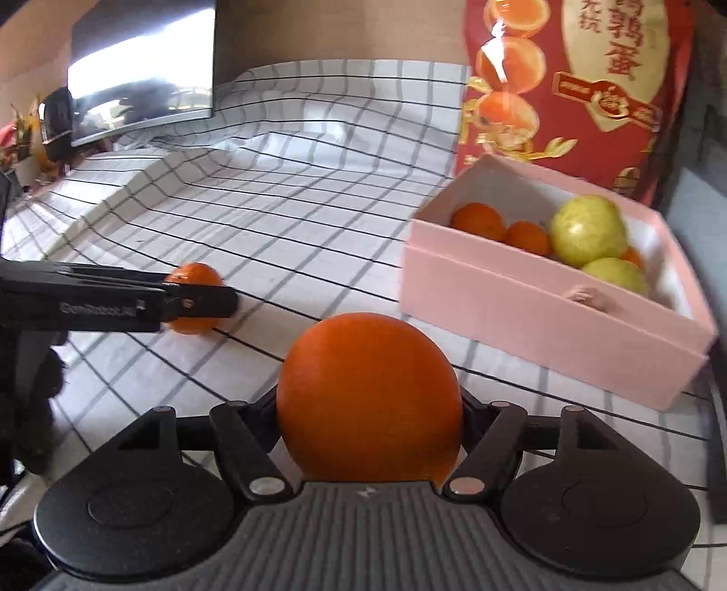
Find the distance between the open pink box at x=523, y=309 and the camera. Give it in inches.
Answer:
about 7 inches
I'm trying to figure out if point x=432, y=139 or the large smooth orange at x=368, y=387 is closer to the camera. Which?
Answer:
the large smooth orange at x=368, y=387
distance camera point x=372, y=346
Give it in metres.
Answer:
about 0.10 metres
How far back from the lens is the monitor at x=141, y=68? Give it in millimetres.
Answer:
about 415 millimetres
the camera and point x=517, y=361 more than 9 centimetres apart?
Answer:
yes
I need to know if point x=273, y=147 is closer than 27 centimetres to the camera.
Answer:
no
